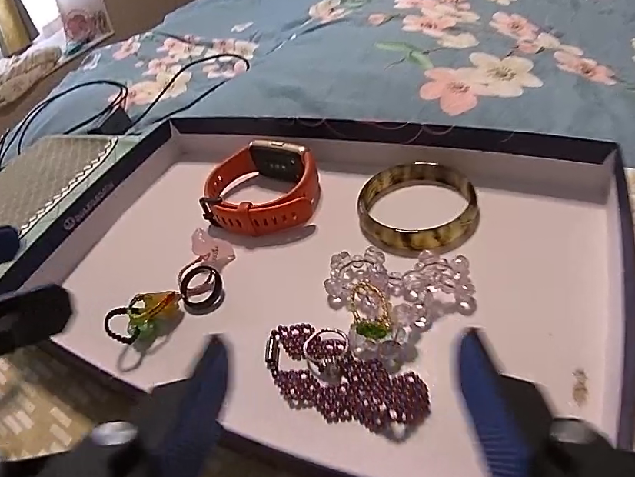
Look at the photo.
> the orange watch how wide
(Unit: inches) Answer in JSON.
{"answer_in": 2.6}
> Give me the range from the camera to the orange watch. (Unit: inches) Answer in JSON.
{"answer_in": 10.9}
